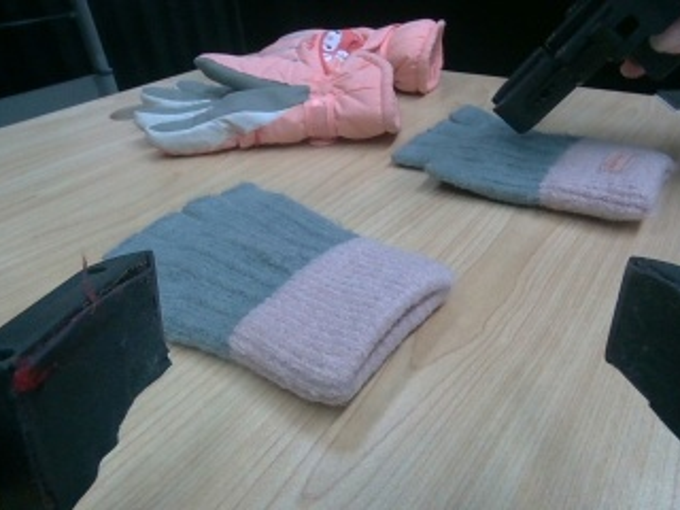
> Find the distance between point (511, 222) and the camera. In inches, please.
In camera coordinates, point (511, 222) has a depth of 9.6 inches.
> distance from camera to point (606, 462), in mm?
Point (606, 462) has a depth from the camera of 134 millimetres.
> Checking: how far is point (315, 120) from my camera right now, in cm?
The z-distance from the camera to point (315, 120) is 32.8 centimetres.
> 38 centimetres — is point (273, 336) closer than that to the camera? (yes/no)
yes
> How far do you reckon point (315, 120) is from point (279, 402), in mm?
Point (279, 402) lies at a distance from point (315, 120) of about 224 millimetres.
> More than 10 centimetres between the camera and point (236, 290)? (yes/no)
yes
